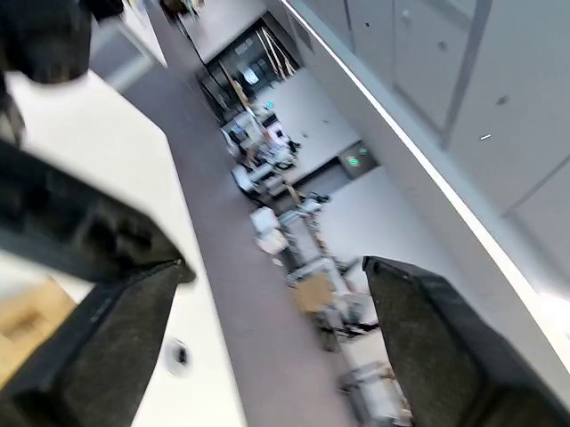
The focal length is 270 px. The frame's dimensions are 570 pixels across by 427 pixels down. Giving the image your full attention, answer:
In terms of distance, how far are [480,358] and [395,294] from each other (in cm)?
2.9

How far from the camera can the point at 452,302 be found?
63mm

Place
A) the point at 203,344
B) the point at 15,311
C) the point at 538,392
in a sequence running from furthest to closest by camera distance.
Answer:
the point at 203,344
the point at 15,311
the point at 538,392

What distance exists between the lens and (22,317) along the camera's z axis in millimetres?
229

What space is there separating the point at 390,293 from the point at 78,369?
79 mm

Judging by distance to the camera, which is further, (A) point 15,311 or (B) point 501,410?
(A) point 15,311

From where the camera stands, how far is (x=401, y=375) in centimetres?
7.8

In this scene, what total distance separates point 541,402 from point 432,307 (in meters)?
0.023

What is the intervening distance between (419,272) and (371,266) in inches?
0.95

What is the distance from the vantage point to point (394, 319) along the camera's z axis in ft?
0.260

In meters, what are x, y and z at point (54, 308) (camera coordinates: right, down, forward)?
(-0.212, 0.068, 0.253)

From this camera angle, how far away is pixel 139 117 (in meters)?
0.676

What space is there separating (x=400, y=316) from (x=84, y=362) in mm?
76

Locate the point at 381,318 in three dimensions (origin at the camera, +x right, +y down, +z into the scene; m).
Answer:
(0.033, 0.028, 0.090)

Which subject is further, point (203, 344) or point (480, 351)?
point (203, 344)

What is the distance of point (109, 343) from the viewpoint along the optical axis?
0.199 ft

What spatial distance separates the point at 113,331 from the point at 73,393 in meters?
0.013

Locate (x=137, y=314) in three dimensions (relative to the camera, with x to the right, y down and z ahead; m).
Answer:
(-0.037, 0.020, 0.070)

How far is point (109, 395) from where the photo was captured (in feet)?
0.206

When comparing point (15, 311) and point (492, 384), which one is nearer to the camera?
point (492, 384)

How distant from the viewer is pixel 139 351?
72 mm

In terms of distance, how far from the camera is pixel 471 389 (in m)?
0.052

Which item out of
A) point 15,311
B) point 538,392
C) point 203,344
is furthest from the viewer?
point 203,344
